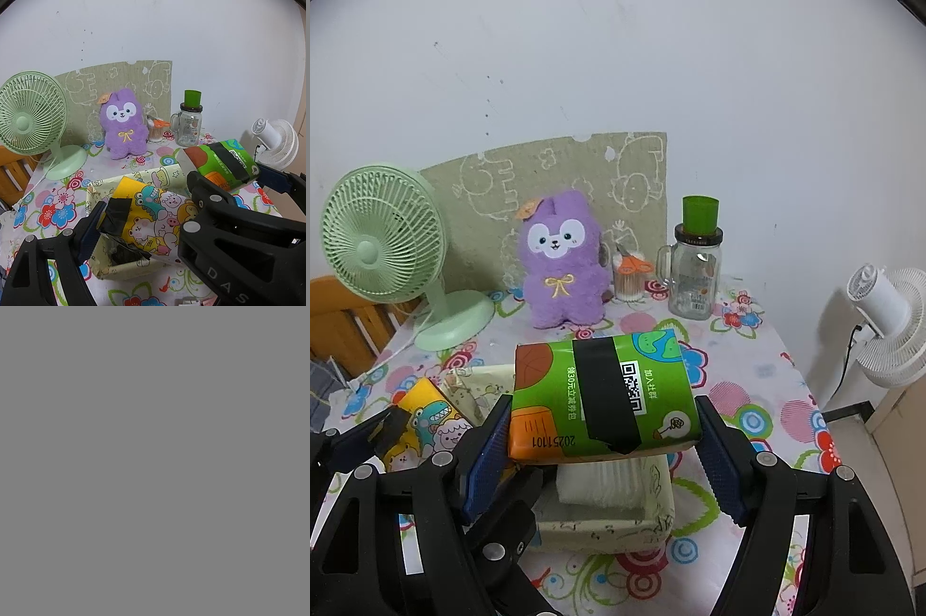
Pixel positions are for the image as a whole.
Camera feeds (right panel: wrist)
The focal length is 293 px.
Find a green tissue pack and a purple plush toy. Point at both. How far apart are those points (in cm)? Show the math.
Green tissue pack: at (602, 393), depth ≈ 10.7 cm
Purple plush toy: at (564, 265), depth ≈ 42.7 cm
Difference across the image ≈ 12.7 cm
Depth difference = 42.7 - 10.7 = 32.0 cm
Straight-line distance = √(difference across the image² + depth difference²) = √(12.7² + 32.0²) = 34.4 cm
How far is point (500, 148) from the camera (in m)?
0.42
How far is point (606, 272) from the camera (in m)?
0.46
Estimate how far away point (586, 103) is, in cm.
37.4
